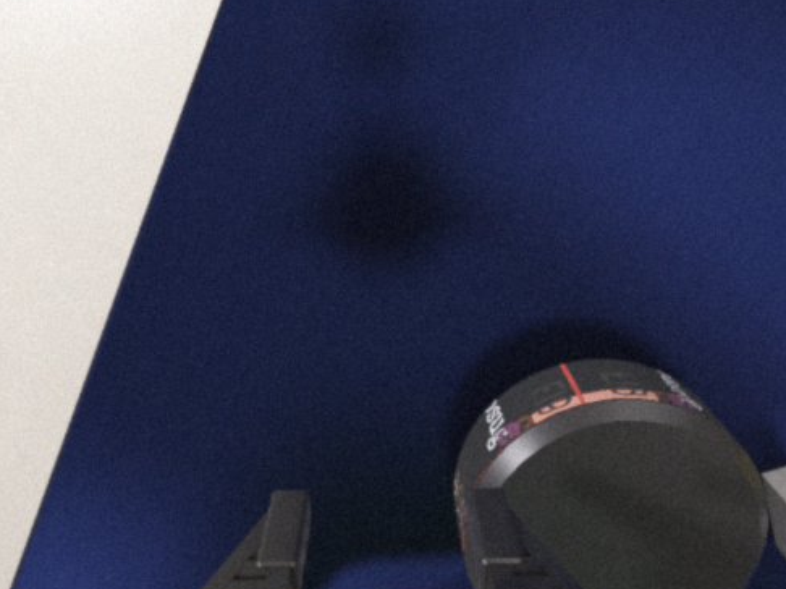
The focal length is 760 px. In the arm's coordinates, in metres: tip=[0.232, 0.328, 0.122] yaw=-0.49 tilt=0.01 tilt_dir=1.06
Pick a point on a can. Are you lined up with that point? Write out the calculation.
Can: at (623, 492)
Where the gripper would land: (386, 323)
Offset right in the picture ≈ 0.062 m
Offset up in the picture ≈ -0.036 m
Picture right, in the arm's axes = (cos(yaw), sin(yaw)) = (cos(-0.49), sin(-0.49)) = (0.882, -0.471)
Picture up, in the arm's axes = (-sin(yaw), cos(yaw)) = (0.471, 0.882)
Move = offset right × picture right + offset up × picture up = 0.062 × (0.882, -0.471) + (-0.036) × (0.471, 0.882) = (0.038, -0.061) m
Target = tip + move = (0.232, 0.328) + (0.038, -0.061) = (0.270, 0.267) m
Distance to move = √(0.038² + (-0.061)²) = 0.072 m
Lined up (within 0.02 m)? 0.072 ≥ 0.02, so no
